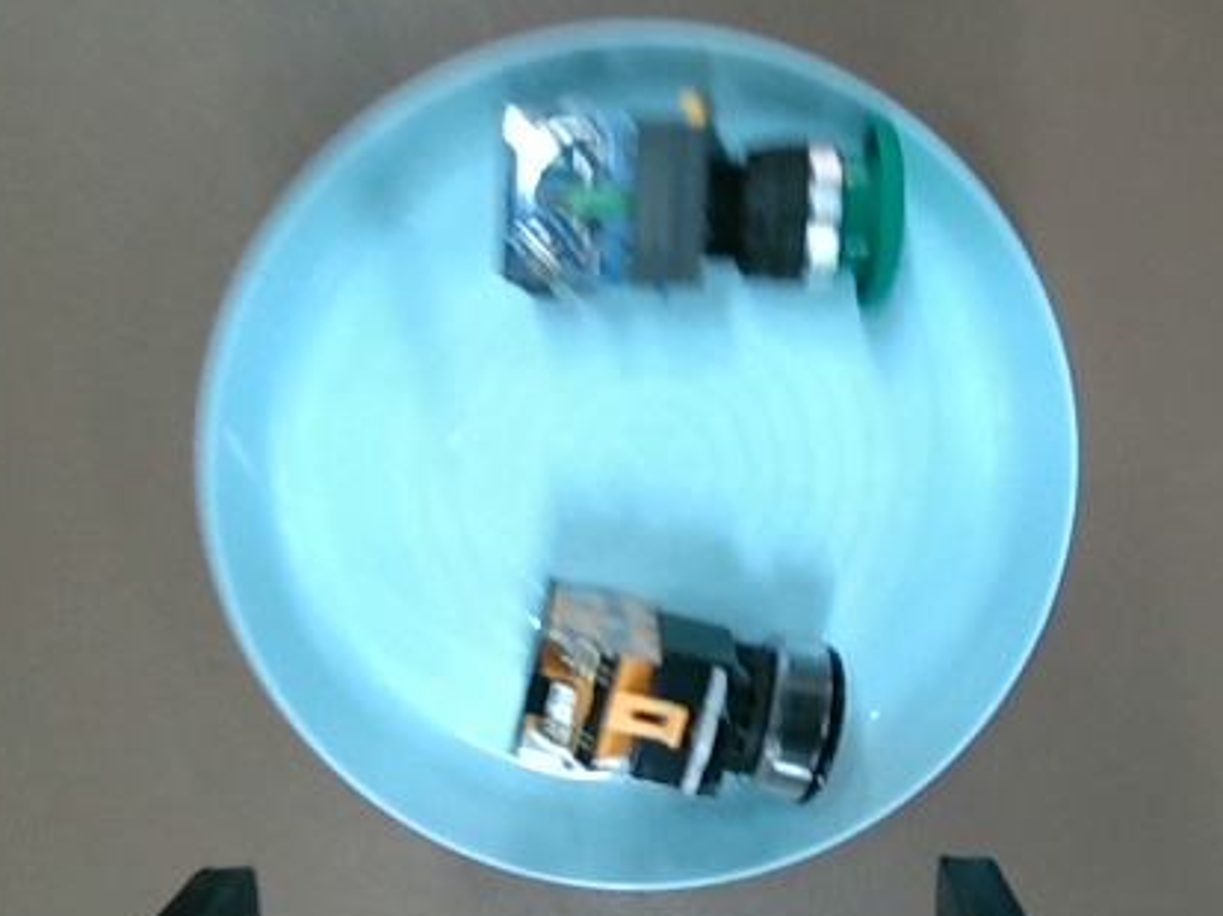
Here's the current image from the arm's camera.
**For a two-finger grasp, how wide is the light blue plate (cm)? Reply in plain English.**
In reality, the light blue plate is 18.4 cm wide.

